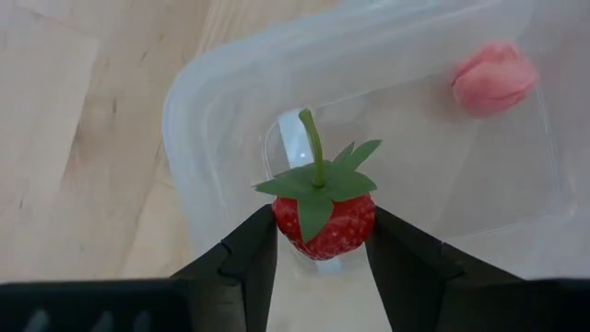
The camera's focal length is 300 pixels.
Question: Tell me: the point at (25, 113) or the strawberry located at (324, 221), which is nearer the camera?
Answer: The strawberry located at (324, 221)

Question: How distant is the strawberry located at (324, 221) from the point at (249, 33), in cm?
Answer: Approximately 10 centimeters

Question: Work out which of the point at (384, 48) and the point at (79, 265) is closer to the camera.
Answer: The point at (384, 48)

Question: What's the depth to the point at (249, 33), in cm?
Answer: Approximately 14 centimeters

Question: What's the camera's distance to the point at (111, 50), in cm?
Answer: Approximately 15 centimeters

